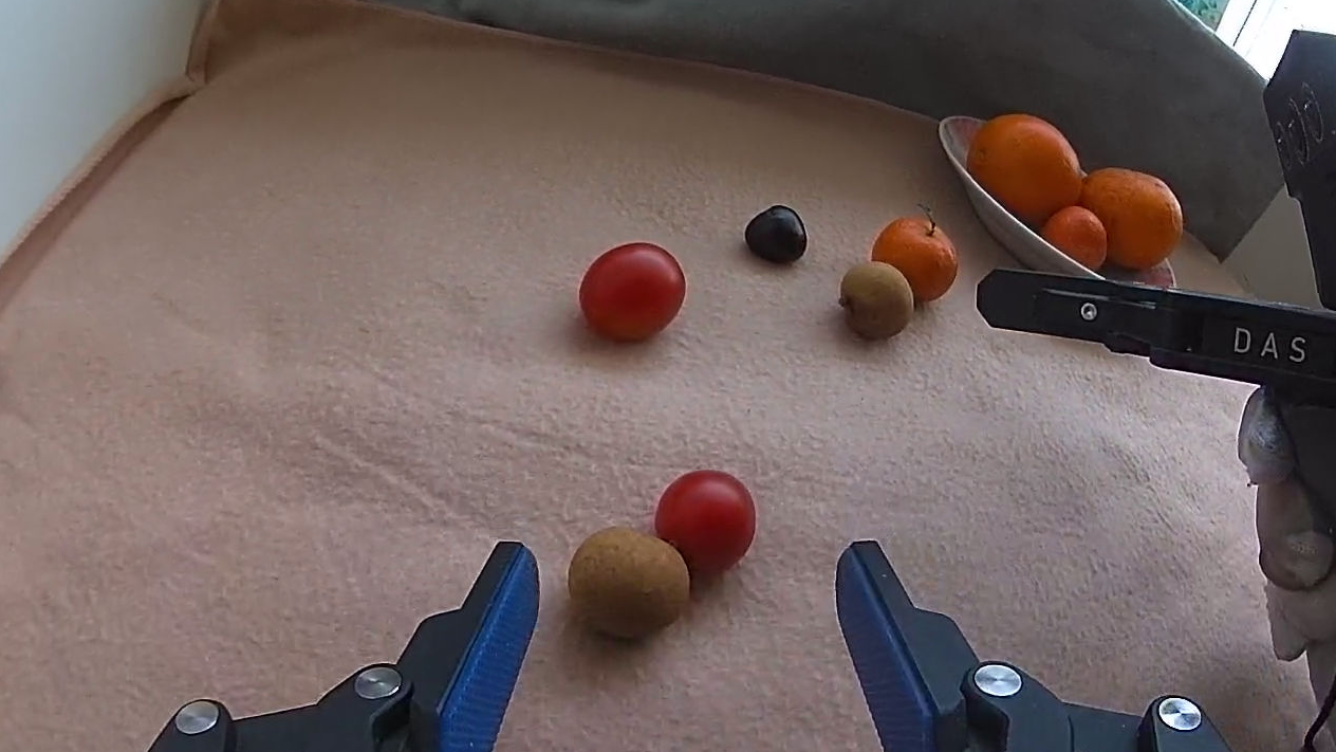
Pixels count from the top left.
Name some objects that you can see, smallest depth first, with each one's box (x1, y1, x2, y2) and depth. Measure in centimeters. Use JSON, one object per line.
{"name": "brown kiwi", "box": [568, 527, 690, 639], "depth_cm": 12.7}
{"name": "red tomato", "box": [654, 471, 757, 574], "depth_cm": 14.6}
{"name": "red tomato", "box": [578, 242, 686, 342], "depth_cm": 19.5}
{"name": "brown kiwi", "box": [839, 261, 914, 341], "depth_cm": 22.7}
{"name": "orange fruit", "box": [870, 209, 959, 304], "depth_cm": 24.5}
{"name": "black round fruit", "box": [744, 205, 808, 264], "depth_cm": 24.8}
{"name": "orange fruit", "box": [1040, 205, 1108, 271], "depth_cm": 29.6}
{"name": "orange fruit", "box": [1080, 168, 1184, 270], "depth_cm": 29.8}
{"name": "orange fruit", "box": [966, 113, 1082, 230], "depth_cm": 30.0}

